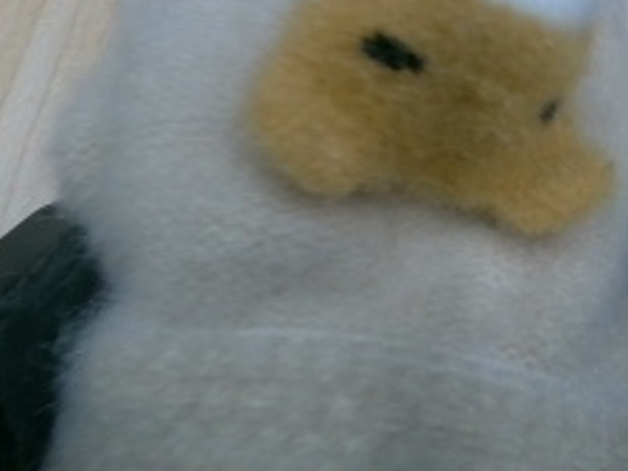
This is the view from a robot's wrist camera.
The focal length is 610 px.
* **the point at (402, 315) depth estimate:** 0.065 m.
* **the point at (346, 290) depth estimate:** 0.066 m.
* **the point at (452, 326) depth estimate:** 0.065 m.
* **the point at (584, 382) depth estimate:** 0.068 m.
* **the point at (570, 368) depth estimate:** 0.068 m.
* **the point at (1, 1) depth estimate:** 0.129 m.
